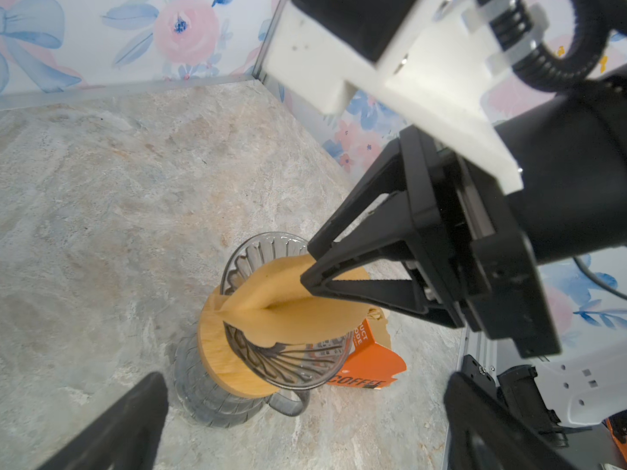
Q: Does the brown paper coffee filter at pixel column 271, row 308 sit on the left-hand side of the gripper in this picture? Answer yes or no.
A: Yes.
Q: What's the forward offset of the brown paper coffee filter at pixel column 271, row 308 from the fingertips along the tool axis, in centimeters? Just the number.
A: 7.5
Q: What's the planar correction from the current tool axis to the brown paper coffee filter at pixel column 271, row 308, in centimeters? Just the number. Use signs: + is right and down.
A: (-2.2, 3.7)
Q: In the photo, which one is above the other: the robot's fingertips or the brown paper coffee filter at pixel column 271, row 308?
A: The brown paper coffee filter at pixel column 271, row 308.
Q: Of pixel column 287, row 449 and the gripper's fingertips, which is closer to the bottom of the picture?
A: Pixel column 287, row 449.
